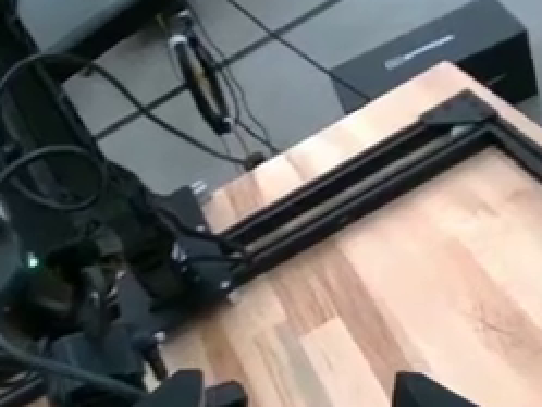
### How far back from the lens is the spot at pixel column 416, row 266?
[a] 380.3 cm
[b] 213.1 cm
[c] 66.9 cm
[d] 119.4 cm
c

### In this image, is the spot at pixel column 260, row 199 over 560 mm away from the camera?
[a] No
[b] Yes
b

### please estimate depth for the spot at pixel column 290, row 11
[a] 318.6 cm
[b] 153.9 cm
a

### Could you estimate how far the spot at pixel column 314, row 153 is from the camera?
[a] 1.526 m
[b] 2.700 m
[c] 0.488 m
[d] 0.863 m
d

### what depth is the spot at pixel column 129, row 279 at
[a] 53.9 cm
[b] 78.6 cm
b

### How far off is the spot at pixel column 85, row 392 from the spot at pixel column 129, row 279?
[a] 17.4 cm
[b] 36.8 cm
b

